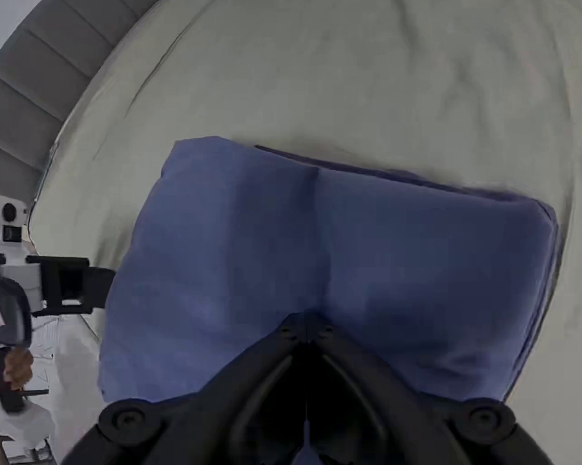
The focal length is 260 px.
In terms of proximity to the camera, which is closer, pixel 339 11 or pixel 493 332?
pixel 493 332

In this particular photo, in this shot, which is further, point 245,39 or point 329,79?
point 245,39

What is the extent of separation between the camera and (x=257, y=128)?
0.596 feet

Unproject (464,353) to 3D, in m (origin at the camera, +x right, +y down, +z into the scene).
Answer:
(0.094, 0.069, 0.110)

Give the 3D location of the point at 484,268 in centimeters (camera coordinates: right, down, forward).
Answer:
(10.9, 2.3, 11.7)

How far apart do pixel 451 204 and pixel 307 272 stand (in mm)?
96

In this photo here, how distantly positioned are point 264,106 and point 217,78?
8.8 cm

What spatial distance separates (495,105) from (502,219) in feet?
0.246

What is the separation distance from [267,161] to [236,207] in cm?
3.9

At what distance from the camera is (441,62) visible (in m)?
0.136

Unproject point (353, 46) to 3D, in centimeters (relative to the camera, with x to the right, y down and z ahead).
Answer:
(5.0, -15.2, 16.9)

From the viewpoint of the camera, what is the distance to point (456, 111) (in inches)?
4.96

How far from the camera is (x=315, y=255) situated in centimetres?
15.7

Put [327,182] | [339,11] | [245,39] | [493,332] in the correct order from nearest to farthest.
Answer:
[493,332] < [327,182] < [339,11] < [245,39]

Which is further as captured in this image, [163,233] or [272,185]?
[163,233]

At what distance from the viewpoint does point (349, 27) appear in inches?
6.94

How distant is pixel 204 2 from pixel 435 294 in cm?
56.7

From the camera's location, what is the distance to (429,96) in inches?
5.32

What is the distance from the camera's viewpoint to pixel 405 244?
13.8 cm

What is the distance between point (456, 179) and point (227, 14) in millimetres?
370

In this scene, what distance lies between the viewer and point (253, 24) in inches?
9.20

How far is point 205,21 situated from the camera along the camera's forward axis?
0.958 ft

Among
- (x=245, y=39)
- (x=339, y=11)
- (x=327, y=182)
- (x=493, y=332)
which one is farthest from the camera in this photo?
(x=245, y=39)
